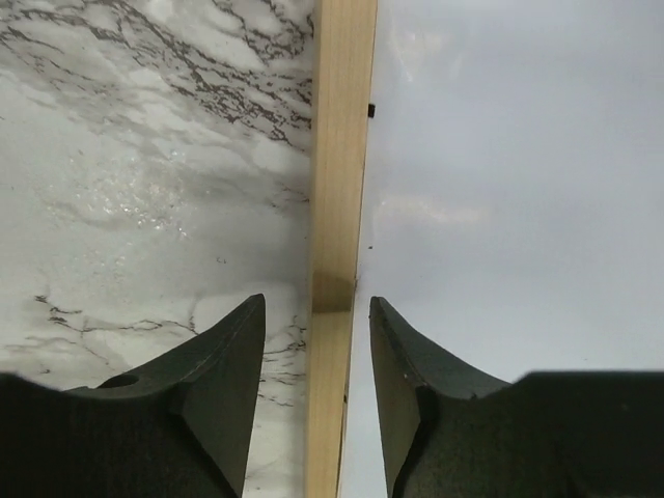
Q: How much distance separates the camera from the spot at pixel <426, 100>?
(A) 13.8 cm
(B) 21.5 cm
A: (A)
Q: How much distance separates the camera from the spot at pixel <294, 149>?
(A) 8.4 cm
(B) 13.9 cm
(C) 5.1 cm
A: (B)
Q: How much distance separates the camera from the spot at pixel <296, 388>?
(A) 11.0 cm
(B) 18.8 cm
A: (B)
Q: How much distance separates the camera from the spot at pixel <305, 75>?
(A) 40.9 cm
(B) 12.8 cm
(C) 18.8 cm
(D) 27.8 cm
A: (B)
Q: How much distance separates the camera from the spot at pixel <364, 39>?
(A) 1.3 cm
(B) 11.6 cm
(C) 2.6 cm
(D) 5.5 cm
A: (B)
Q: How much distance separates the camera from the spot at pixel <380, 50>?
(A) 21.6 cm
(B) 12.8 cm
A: (B)
